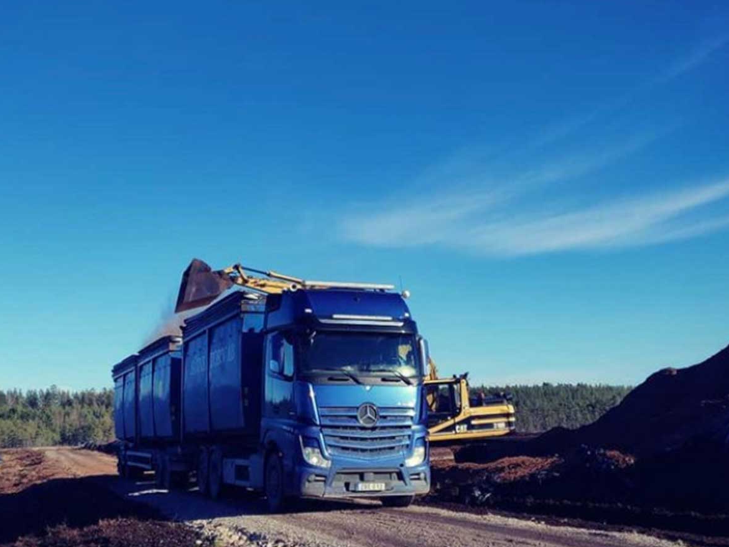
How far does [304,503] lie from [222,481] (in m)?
2.84

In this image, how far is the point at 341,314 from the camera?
14507 millimetres

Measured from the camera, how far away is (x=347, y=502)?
17369mm

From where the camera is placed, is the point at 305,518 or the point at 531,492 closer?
the point at 305,518

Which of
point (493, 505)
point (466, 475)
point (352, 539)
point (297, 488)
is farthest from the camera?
point (466, 475)

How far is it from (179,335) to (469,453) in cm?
1361

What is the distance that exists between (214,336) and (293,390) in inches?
223

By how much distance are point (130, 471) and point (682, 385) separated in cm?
2811

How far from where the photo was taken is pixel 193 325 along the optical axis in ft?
67.8

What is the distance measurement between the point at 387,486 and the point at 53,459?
206 ft

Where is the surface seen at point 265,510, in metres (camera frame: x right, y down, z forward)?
(-2.36, 5.63, 15.65)

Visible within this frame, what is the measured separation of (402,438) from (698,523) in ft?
21.1

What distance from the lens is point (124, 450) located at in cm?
3187

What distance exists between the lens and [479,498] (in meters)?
19.6

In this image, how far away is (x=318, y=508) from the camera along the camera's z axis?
16.0m

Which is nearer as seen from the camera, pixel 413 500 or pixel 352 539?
pixel 352 539

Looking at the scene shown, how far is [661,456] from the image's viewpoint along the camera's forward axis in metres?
21.2

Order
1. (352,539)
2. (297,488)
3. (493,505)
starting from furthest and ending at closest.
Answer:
(493,505) > (297,488) > (352,539)

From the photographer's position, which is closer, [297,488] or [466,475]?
[297,488]

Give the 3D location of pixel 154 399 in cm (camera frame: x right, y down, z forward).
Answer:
(-812, 490, 2511)

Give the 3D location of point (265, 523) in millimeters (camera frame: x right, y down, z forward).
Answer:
(-2028, 5079, 13380)

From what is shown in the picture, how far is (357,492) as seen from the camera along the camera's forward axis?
13.7 metres

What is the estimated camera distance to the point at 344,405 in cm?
1368
